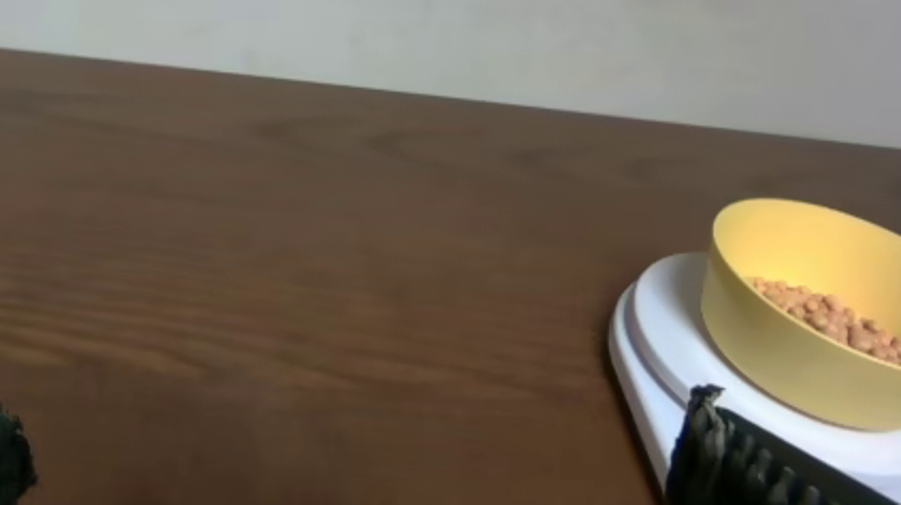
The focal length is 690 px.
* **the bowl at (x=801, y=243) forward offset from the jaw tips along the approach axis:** 23 cm
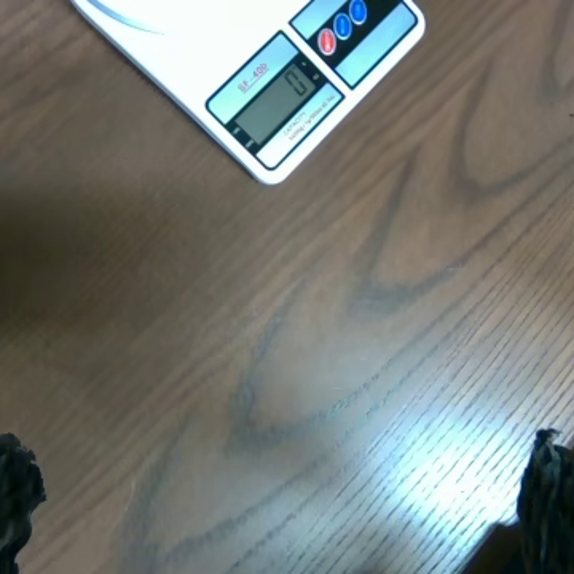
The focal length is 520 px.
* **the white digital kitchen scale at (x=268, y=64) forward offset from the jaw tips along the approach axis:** 26 cm
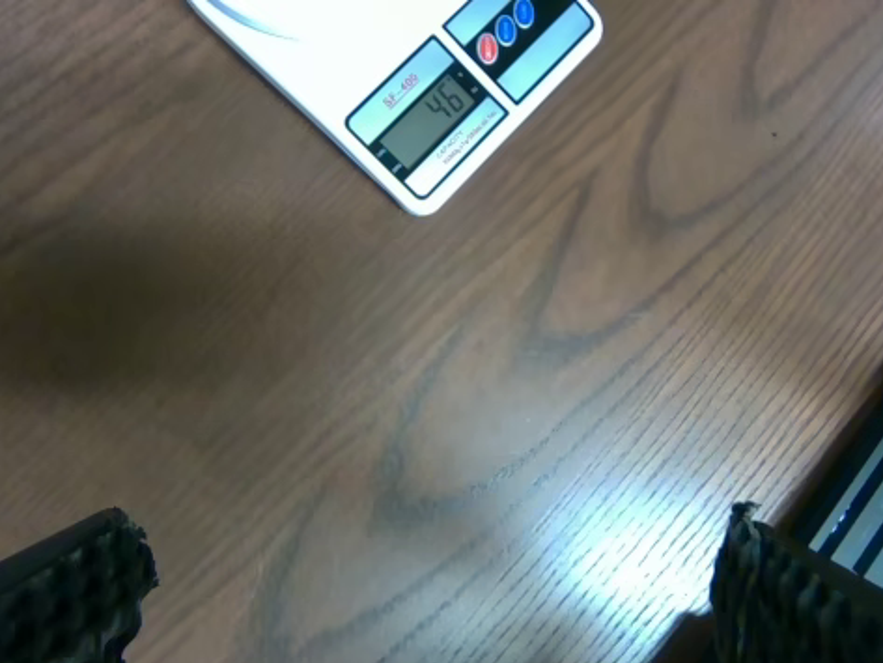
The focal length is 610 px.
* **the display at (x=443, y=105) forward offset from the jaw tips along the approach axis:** 26 cm
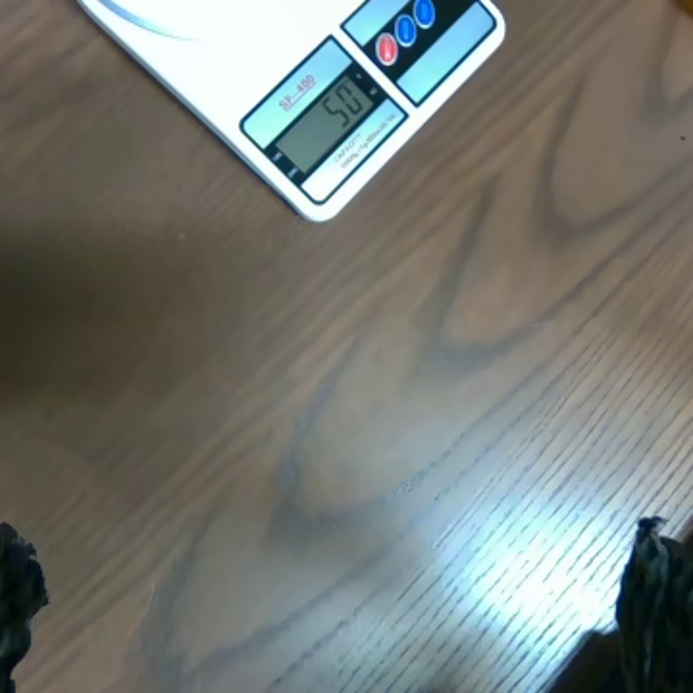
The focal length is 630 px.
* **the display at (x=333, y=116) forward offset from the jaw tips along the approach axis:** 25 cm
